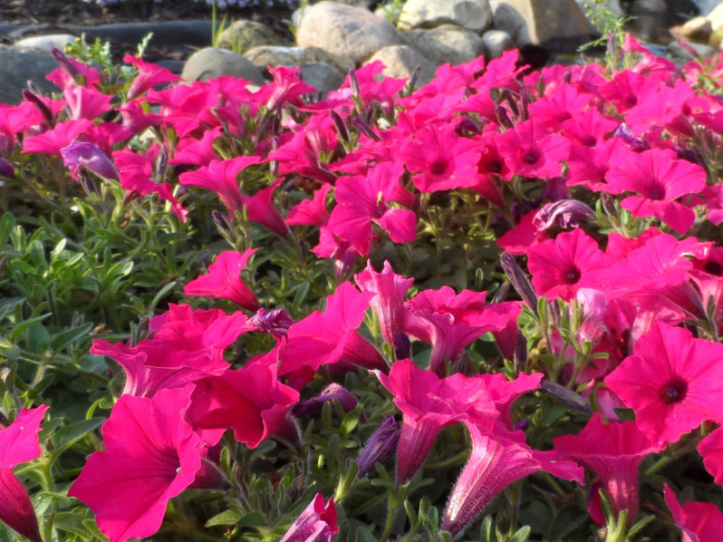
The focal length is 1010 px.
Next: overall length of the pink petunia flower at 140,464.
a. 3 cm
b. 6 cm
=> b. 6 cm
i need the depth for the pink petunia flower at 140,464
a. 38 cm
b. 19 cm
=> a. 38 cm
